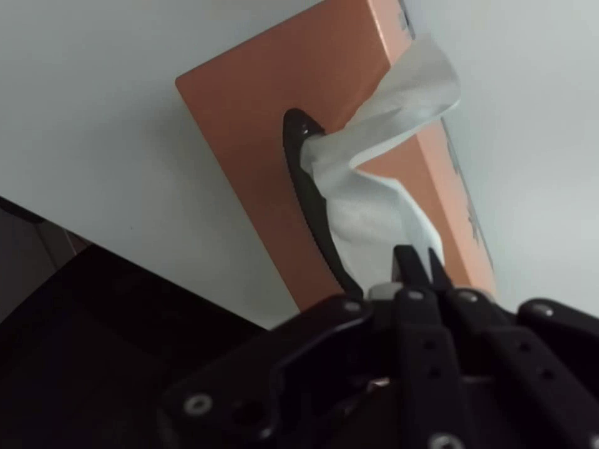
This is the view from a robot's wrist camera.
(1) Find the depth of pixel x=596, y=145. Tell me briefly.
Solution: Approximately 31.5 cm.
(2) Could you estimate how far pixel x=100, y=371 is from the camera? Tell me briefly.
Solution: Approximately 63.2 cm.
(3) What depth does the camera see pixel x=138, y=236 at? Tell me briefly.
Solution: I'd say 49.1 cm.
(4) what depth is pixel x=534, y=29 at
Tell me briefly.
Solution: Estimated at 29.4 cm.
